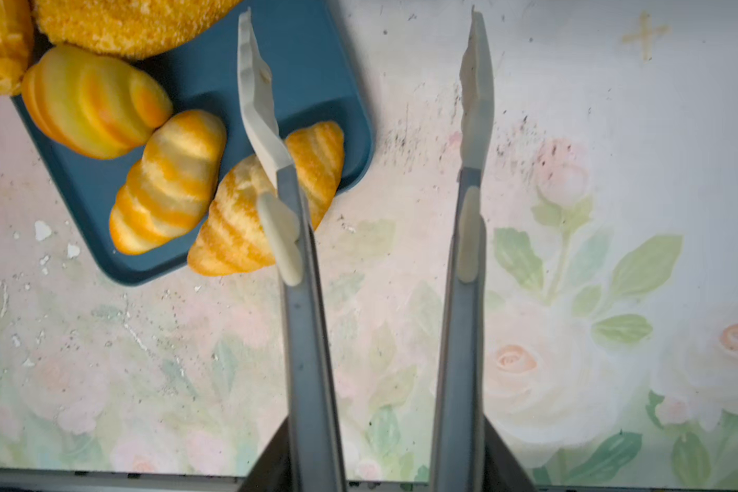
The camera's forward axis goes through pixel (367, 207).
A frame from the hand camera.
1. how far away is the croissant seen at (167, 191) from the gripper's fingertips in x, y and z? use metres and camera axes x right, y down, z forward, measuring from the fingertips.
(-0.151, -0.076, 0.159)
